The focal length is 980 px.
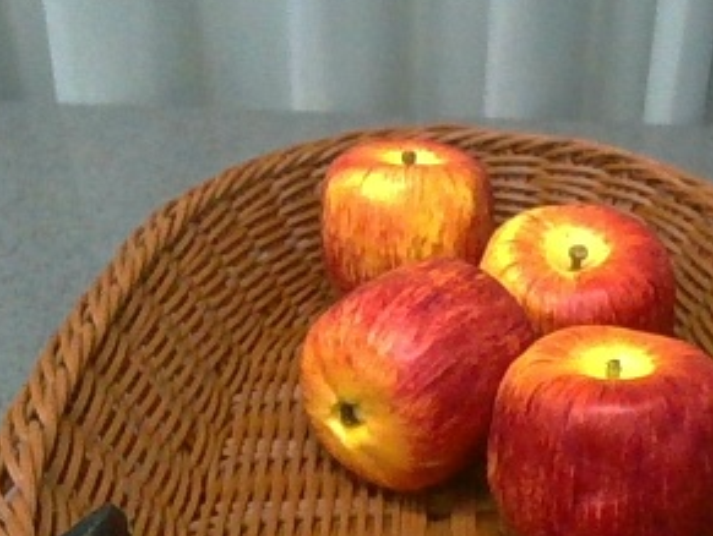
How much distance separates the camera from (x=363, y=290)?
1.007ft

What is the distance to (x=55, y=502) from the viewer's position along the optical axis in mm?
247

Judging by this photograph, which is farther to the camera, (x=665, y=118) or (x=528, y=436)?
(x=665, y=118)

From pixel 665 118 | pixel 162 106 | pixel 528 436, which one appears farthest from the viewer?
pixel 162 106

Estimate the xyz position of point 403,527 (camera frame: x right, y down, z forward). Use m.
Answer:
(0.014, 0.080, 0.298)

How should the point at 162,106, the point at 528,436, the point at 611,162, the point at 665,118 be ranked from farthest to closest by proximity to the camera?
the point at 162,106 → the point at 665,118 → the point at 611,162 → the point at 528,436

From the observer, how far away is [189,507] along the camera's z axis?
11.99 inches

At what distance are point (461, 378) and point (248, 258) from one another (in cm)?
14.6

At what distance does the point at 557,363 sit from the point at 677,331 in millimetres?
120

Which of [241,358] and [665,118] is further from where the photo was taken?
[665,118]

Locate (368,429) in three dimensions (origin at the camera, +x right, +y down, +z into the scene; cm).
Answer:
(0.4, 4.9, 29.4)

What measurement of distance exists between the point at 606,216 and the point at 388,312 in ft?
0.33

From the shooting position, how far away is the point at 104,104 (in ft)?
2.34

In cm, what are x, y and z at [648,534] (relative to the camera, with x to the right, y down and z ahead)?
(7.5, 6.9, 24.3)

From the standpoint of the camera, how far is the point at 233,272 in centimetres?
39.4

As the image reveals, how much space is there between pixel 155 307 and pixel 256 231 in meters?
0.08

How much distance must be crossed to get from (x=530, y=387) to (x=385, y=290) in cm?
6.1

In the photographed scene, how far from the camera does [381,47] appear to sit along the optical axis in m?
0.69

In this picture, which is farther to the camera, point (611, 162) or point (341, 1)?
point (341, 1)

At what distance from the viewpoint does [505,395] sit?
26.3 cm

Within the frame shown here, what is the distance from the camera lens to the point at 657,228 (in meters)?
0.39

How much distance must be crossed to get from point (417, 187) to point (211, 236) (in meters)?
0.09

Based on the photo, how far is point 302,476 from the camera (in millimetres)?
321
